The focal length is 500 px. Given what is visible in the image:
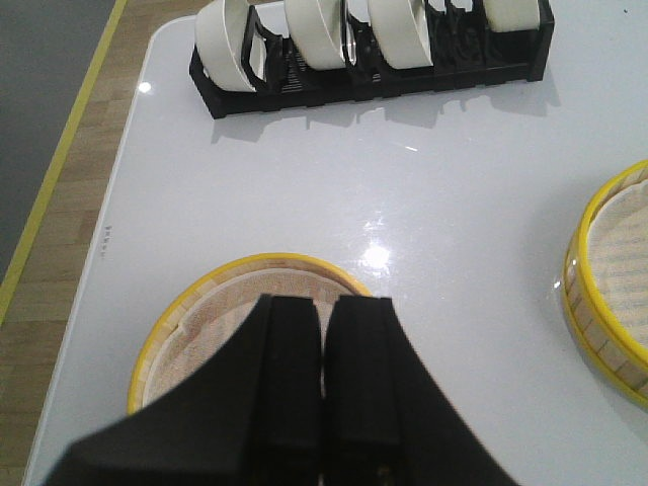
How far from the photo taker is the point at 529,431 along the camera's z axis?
0.388 m

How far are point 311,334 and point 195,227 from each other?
47.6 centimetres

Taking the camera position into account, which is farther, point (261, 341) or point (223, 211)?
point (223, 211)

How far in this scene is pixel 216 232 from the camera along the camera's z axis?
1.789 feet

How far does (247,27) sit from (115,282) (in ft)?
1.107

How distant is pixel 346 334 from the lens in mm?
99

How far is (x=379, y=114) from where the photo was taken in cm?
59.0

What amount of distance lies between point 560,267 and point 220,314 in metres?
0.313

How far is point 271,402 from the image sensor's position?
7.9cm

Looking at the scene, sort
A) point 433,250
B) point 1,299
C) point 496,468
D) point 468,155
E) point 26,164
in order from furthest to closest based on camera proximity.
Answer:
point 26,164 → point 1,299 → point 468,155 → point 433,250 → point 496,468

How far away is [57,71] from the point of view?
1.940m

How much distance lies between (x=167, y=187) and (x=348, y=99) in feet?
0.795

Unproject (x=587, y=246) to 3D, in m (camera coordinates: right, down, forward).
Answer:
(0.215, 0.021, 0.409)

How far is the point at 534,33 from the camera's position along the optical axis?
54.1 centimetres

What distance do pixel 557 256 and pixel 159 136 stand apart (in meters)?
0.483

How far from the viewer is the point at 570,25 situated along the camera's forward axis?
0.607 metres

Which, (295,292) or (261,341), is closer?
(261,341)

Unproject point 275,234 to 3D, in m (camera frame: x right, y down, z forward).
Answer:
(-0.052, 0.015, 0.530)

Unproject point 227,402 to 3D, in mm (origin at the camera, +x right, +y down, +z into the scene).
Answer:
(-15, 27, 74)

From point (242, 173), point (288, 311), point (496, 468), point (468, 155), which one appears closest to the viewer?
point (496, 468)

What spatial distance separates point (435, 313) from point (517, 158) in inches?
7.61

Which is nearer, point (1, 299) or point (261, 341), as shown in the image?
point (261, 341)

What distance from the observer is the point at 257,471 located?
73 mm
